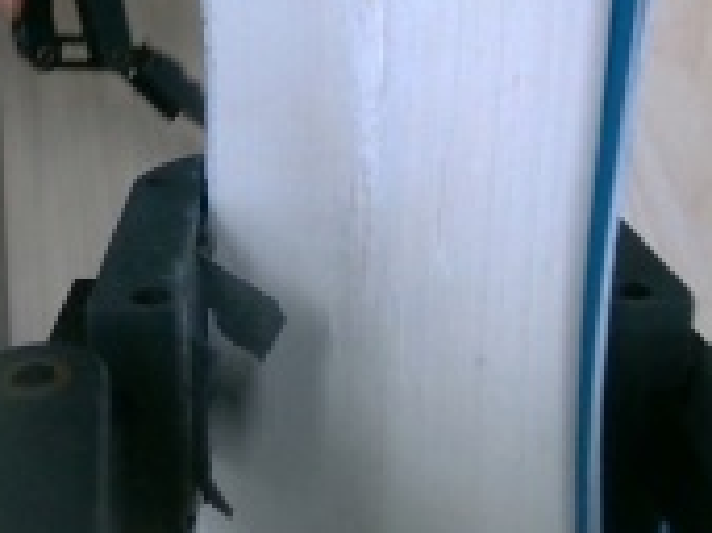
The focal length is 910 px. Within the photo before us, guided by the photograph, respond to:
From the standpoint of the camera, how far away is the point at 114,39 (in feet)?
0.853

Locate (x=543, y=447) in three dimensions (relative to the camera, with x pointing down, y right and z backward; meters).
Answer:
(0.015, 0.016, -0.081)

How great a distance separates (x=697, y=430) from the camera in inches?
2.99

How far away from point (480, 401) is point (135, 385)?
3.0 cm

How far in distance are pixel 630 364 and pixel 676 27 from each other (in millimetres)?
289

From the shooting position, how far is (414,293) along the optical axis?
0.266 feet

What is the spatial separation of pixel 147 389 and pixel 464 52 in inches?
1.52

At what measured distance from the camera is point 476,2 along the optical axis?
0.240ft

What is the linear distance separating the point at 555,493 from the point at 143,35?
0.957 feet

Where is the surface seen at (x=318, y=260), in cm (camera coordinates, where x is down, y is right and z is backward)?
(-0.1, -0.4, -8.6)

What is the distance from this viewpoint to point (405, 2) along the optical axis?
7.5 cm

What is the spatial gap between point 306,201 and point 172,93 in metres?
0.201

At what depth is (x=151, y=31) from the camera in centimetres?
33.5

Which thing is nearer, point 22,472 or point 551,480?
point 22,472

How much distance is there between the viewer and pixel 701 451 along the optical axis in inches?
2.93

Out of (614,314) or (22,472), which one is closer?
(22,472)

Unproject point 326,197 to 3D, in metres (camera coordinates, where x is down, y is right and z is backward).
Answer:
(-0.006, -0.003, -0.083)

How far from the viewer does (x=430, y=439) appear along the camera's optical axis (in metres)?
0.083

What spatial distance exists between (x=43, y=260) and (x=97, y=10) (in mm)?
107

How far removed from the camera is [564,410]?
0.262 ft
